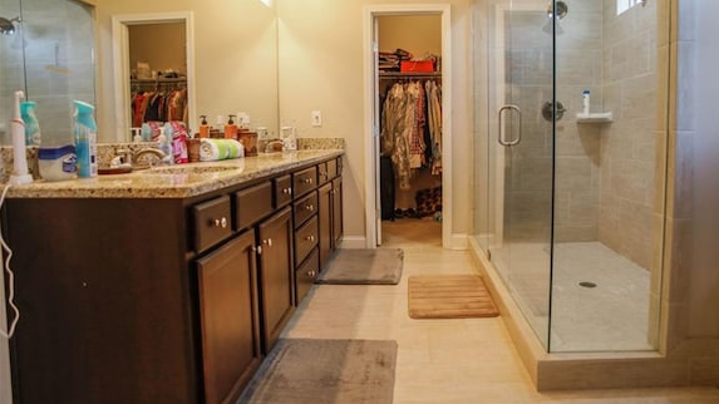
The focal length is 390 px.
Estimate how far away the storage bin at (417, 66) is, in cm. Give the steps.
Edge pixels: (400, 67), (434, 65)
Physical size across the view ≈ 37.4 cm
Apparent size = √((434 − 400)² + (67 − 65)²) = 34 px
Depth = focal length × physical size ÷ apparent size = 390 × 37.4 ÷ 34 = 429.0 cm
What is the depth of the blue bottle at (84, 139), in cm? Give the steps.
Edge pixels: (85, 102), (86, 178)
Physical size across the view ≈ 25.2 cm
Apparent size = √((86 − 85)² + (178 − 102)²) = 76 px
Depth = focal length × physical size ÷ apparent size = 390 × 25.2 ÷ 76 = 129.3 cm
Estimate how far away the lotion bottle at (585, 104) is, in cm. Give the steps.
Edge pixels: (586, 89), (586, 116)
Physical size across the view ≈ 19.9 cm
Apparent size = 116 − 89 = 27 px
Depth = focal length × physical size ÷ apparent size = 390 × 19.9 ÷ 27 = 287.4 cm
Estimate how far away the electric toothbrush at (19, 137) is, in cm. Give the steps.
Edge pixels: (21, 90), (20, 184)
Physical size across the view ≈ 26.8 cm
Apparent size = √((21 − 20)² + (184 − 90)²) = 94 px
Depth = focal length × physical size ÷ apparent size = 390 × 26.8 ÷ 94 = 111.2 cm
